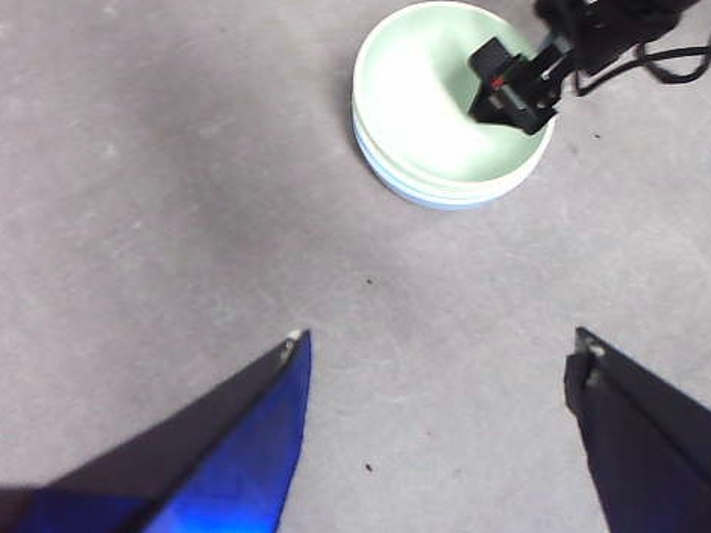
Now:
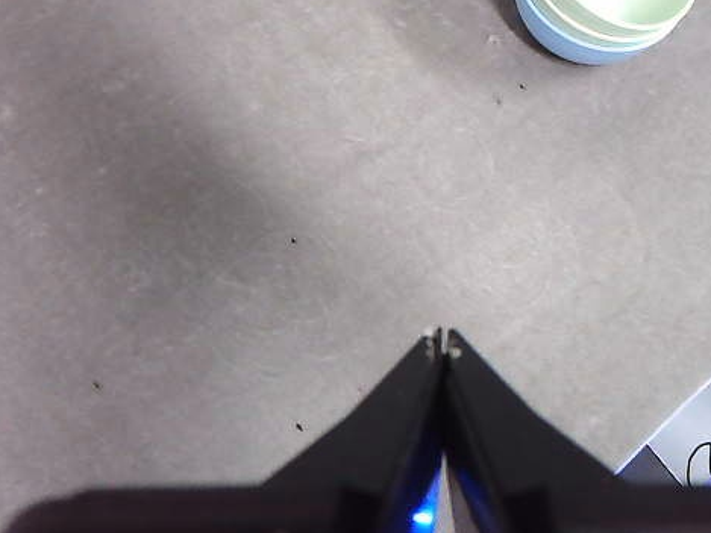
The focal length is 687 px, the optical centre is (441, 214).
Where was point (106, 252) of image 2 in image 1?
[195, 285]
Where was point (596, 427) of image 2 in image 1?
hidden
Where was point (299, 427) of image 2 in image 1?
[368, 468]
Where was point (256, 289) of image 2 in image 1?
[333, 328]
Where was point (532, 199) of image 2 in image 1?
[606, 248]
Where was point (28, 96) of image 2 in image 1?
[131, 136]
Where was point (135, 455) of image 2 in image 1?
hidden
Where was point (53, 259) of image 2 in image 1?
[146, 290]
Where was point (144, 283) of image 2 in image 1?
[228, 317]
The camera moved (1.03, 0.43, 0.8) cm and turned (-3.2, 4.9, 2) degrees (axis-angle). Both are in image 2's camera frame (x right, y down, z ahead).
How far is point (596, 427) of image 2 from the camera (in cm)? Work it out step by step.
Same point in image 1: hidden, so can't triangulate
Depth by eye ~ 46.0 cm
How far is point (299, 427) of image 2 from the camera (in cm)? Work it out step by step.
Same point in image 1: (368, 468)
Lens distortion: small
With the camera's turn undone = (368, 468) rotated by (3.2, -4.9, -2) degrees = (318, 431)
Parallax in x = 318 - 299 = 19 px
Pixels from centre = 318 - 441 = -123 px
Depth = (focal length * move right - pixels from centre * move ahead) / parallax = (687 * 1.03 - (-123) * 0.8) / 19 = (707.61 - (-98.4)) / 19 = 806.01 / 19 = 42.4 cm
